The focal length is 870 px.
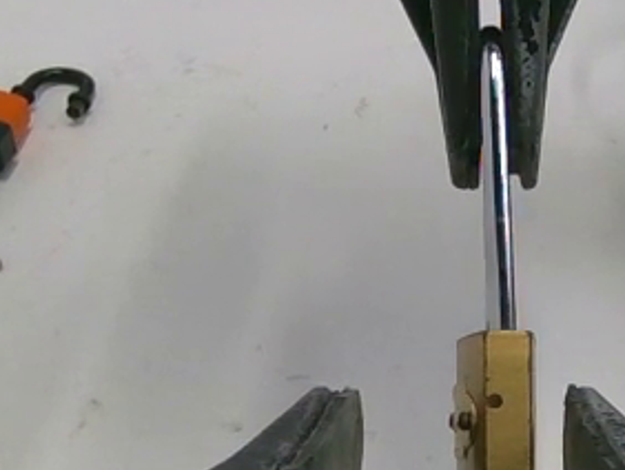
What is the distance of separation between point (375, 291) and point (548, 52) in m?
0.201

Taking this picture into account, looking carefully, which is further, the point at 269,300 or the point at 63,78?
the point at 63,78

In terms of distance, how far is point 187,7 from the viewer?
519mm

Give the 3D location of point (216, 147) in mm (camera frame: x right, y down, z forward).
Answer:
(-43, -40, 422)

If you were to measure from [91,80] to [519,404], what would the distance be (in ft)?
1.210

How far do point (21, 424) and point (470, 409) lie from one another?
21.7 cm

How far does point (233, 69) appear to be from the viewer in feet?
1.547

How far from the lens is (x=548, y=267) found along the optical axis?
35.6 cm

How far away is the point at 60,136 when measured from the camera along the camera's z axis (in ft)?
1.412

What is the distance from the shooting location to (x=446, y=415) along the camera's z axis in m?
0.302

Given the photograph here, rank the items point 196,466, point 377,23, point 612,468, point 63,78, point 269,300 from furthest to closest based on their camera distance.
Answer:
point 377,23 > point 63,78 > point 269,300 > point 196,466 > point 612,468

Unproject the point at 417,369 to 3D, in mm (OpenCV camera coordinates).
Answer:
(39, 50, 318)

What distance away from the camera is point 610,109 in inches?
17.34

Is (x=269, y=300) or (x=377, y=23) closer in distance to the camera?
(x=269, y=300)

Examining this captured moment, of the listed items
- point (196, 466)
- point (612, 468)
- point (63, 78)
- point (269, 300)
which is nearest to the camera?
point (612, 468)

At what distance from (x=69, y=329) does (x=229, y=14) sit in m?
0.241

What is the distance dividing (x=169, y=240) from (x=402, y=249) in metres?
0.096

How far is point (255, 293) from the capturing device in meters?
0.350

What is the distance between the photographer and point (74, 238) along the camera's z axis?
377mm

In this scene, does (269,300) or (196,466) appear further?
(269,300)

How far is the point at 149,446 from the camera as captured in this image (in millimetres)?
299

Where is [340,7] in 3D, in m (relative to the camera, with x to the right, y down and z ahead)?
(0.018, -0.131, 0.520)

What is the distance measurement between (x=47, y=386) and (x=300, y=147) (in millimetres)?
163
